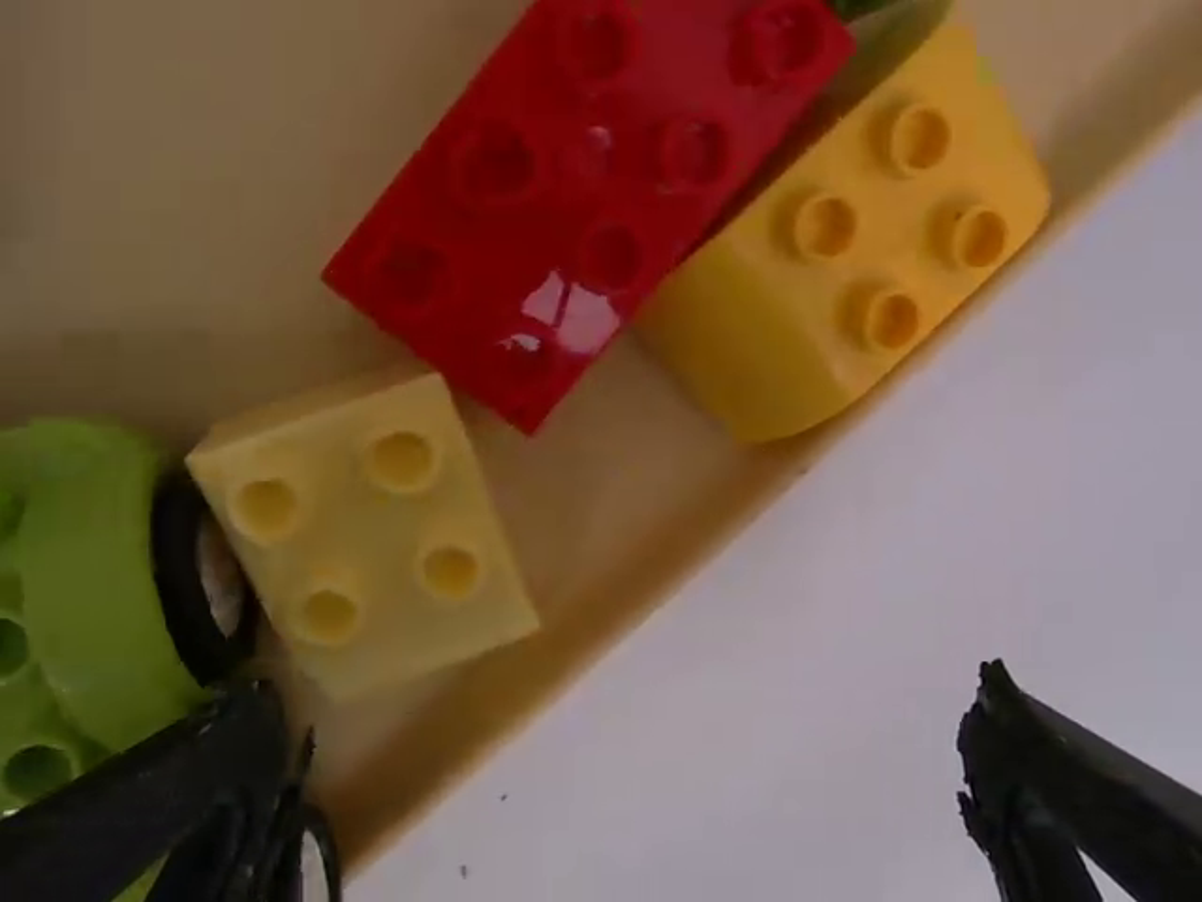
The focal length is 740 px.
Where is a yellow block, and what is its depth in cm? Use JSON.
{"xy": [891, 220], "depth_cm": 9.7}
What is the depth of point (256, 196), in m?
0.098
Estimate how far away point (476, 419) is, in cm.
11.4
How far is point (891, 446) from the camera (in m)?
0.132
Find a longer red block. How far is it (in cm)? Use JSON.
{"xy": [598, 141], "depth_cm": 8.5}
